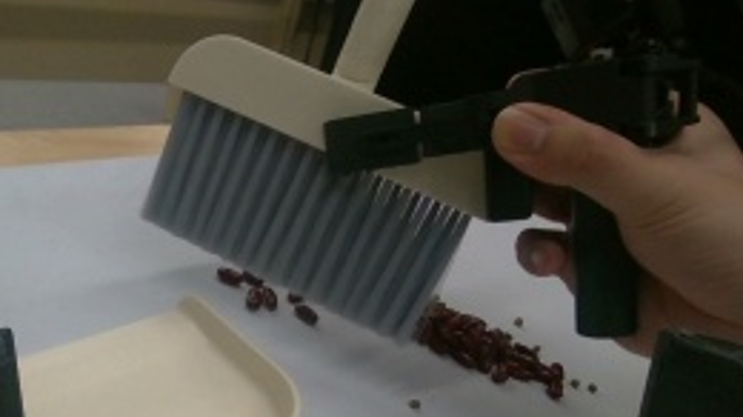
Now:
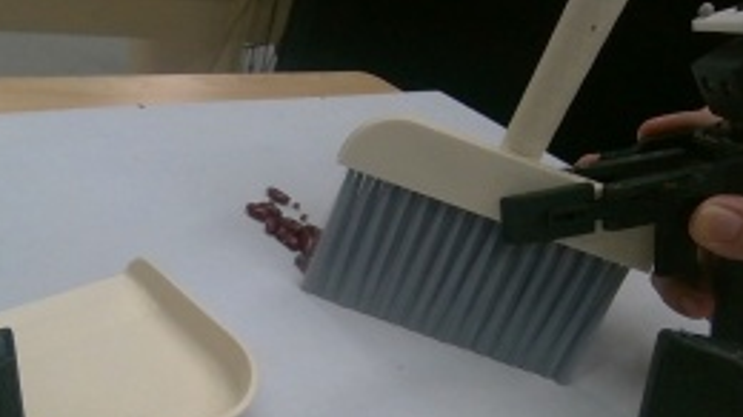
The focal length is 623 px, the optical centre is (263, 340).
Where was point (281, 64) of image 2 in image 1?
hidden
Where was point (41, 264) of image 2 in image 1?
[100, 300]
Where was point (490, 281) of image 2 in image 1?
moved
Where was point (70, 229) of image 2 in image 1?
[125, 269]
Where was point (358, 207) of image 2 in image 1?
moved
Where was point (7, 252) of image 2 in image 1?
[69, 290]
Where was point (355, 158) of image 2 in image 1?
moved
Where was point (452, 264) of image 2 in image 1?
moved
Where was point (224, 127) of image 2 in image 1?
hidden
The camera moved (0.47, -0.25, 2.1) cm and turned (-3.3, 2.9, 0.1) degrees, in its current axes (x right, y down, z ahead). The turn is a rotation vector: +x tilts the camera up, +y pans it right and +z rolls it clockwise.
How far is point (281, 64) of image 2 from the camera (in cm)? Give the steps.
Match in image 1: hidden, so can't triangulate
Depth ≈ 162.3 cm
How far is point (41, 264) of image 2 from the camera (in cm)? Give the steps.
Match in image 1: (100, 300)
Lens distortion: small
Corrected for the turn = (100, 300) rotated by (3.3, -2.9, -0.1) degrees = (65, 263)
Disparity in x = 65 - 41 = 24 px
Pixels from centre = 65 - 263 = -198 px
Depth = (focal length · move right - pixels from centre · move ahead) / disparity = (623 · 0.47 - (-198) · 2.1) / 24 = (292.81 - (-415.8)) / 24 = 708.61 / 24 = 29.5 cm
